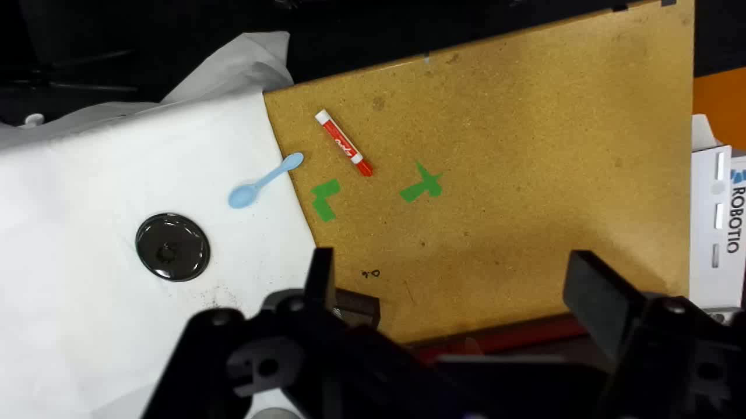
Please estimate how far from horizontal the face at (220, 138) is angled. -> Roughly 1 deg
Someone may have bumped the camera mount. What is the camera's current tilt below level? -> Roughly 71 deg
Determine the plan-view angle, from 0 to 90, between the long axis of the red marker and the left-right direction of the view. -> Roughly 53 deg
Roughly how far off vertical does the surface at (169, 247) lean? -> Roughly 86 deg
